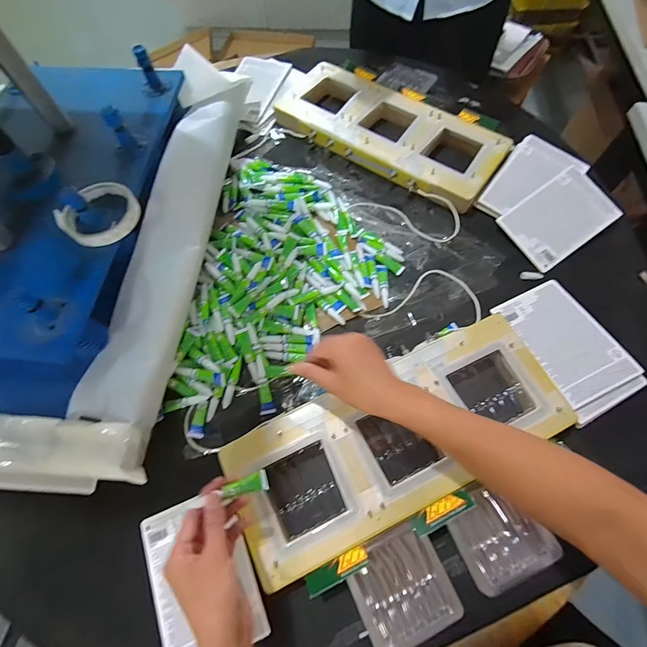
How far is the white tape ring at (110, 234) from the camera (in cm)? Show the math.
Endpoints: (69, 237), (131, 191)
Real span ≈ 9.9 cm
Span in the image = √((131 − 69)² + (237 − 191)²) = 77 px
Focal length ≈ 360 px
Distance from the camera = focal length × real span / span in the image = 360 × 9.9 / 77 = 46.3 cm
